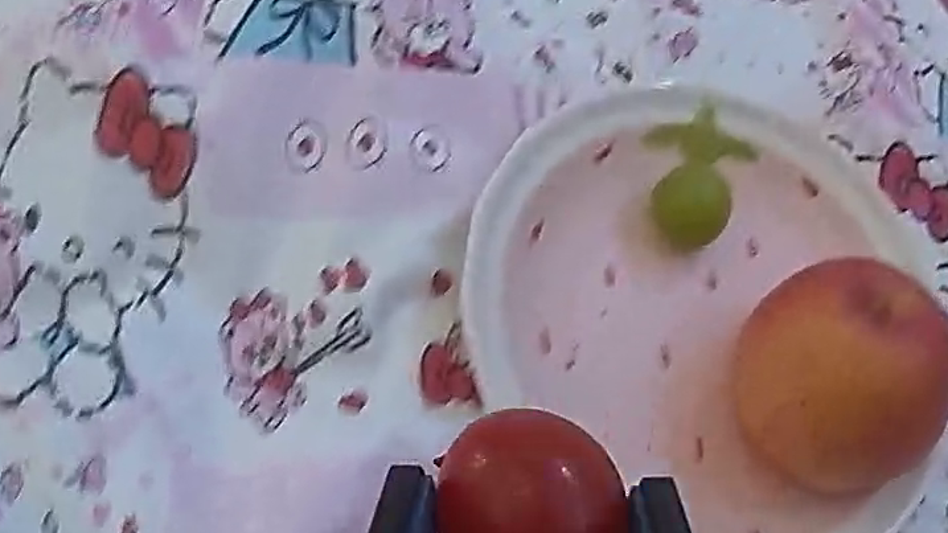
**If a zoomed-in crop is centered on the red fruit located at <525, 491> and I want it on the green grape located at <694, 199> instead, which way do I slide the crop, left or right?**
right

**Suppose a gust pushed the green grape located at <694, 199> leftward in the camera's view. Would that bring it nearer to the red fruit located at <525, 491> side to side?**
yes

